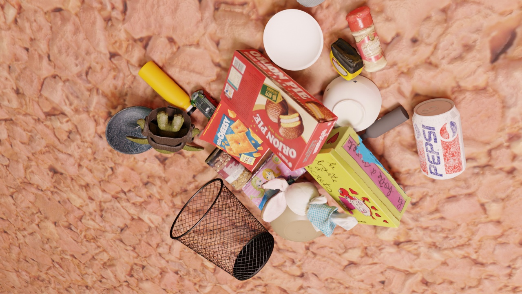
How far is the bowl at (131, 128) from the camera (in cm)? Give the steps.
Opposite edges: (128, 107), (128, 154)
True size ≈ 11.4 cm
Size in pixels = 154 − 107 = 47 px
Focal length ≈ 370 px
Depth = focal length × true size / size in pixels = 370 × 11.4 / 47 = 89.7 cm
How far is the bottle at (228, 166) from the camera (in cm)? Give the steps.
Opposite edges: (211, 152), (246, 183)
True size ≈ 11.1 cm
Size in pixels = √((246 − 211)² + (183 − 152)²) = 47 px
Depth = focal length × true size / size in pixels = 370 × 11.1 / 47 = 87.4 cm
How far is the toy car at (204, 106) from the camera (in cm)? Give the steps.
Opposite edges: (193, 93), (214, 112)
True size ≈ 6.3 cm
Size in pixels = √((214 − 193)² + (112 − 93)²) = 28 px
Depth = focal length × true size / size in pixels = 370 × 6.3 / 28 = 83.2 cm
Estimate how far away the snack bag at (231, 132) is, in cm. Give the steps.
Opposite edges: (209, 119), (267, 156)
True size ≈ 15.3 cm
Size in pixels = √((267 − 209)² + (156 − 119)²) = 69 px
Depth = focal length × true size / size in pixels = 370 × 15.3 / 69 = 82.0 cm
